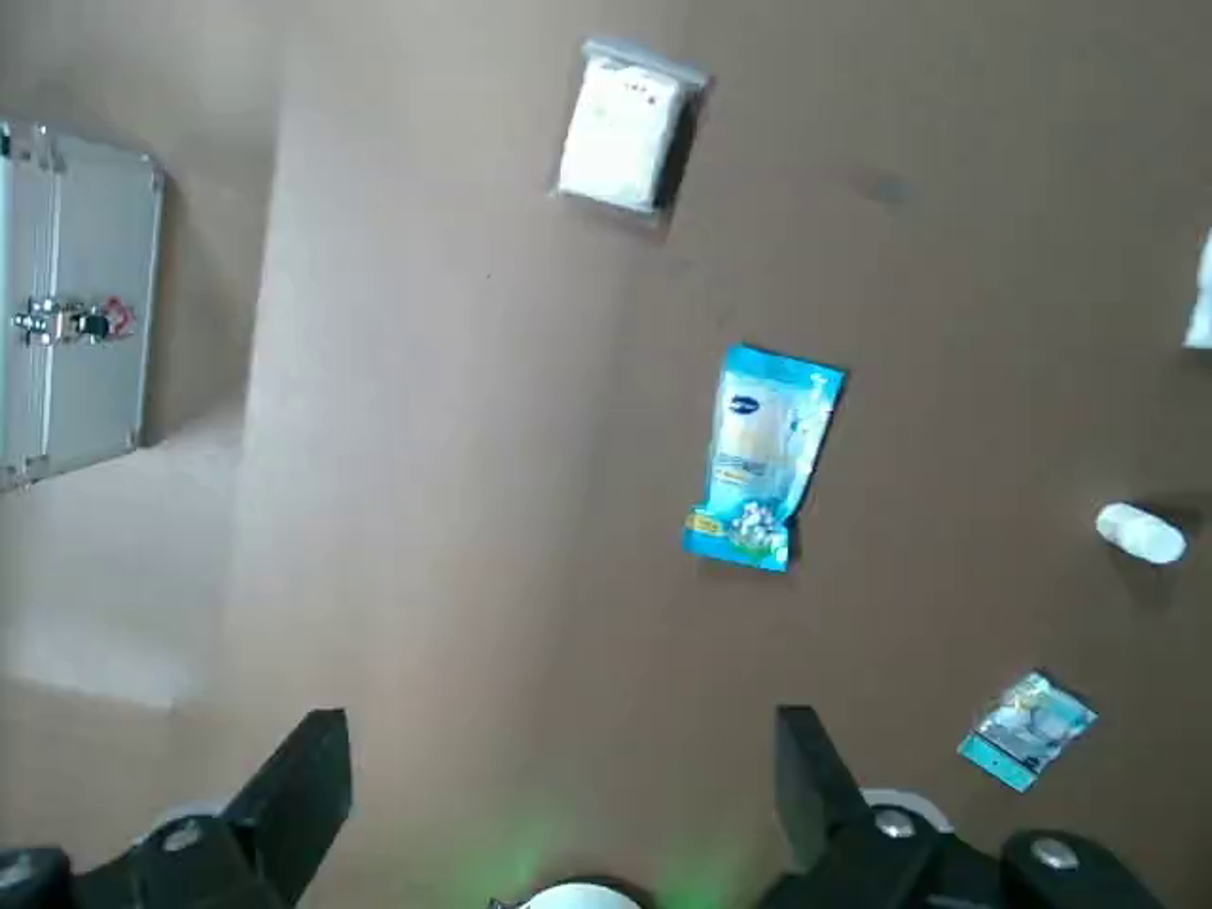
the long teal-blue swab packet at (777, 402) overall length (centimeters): 17.3
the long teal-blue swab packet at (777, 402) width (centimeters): 8.6
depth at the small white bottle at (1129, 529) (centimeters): 55.7
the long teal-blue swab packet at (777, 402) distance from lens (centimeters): 58.6
